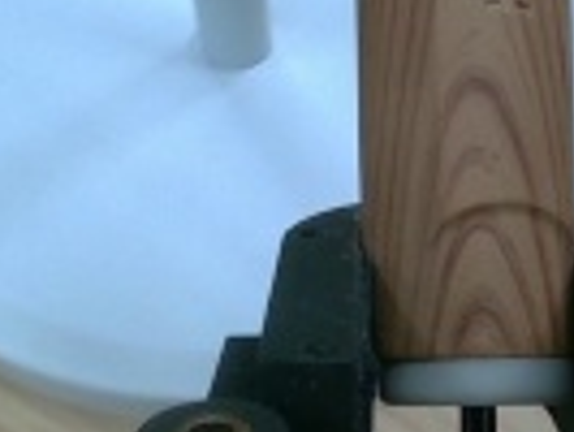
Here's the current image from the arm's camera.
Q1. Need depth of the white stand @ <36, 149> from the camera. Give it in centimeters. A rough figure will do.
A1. 24cm

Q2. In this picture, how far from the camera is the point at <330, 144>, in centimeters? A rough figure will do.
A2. 24cm

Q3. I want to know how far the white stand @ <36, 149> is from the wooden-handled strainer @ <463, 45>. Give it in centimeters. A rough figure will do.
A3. 17cm

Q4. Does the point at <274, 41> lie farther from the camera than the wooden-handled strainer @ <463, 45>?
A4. Yep

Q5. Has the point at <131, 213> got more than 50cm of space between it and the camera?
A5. Nope

